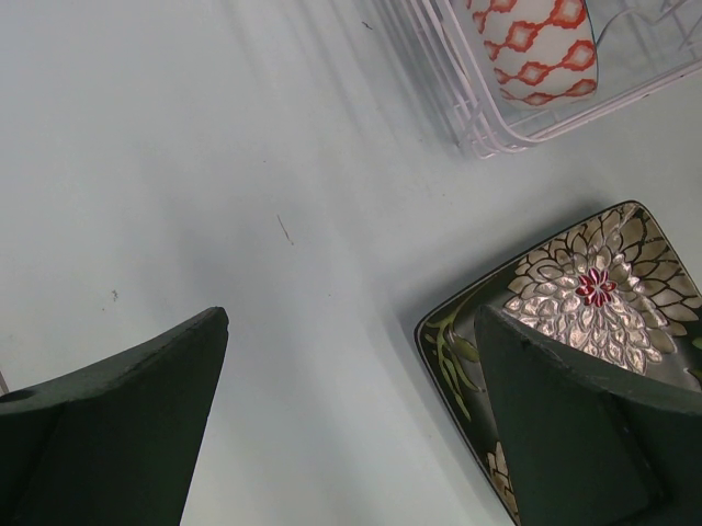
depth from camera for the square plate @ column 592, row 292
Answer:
Depth: 32 cm.
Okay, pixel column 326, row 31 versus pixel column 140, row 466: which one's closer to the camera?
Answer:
Pixel column 140, row 466 is closer to the camera.
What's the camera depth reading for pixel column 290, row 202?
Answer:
I'd say 33 cm.
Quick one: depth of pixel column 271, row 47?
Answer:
It's roughly 33 cm from the lens.
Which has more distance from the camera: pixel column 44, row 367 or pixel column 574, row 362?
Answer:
Pixel column 44, row 367.
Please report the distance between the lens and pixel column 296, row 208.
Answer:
33 cm, roughly.
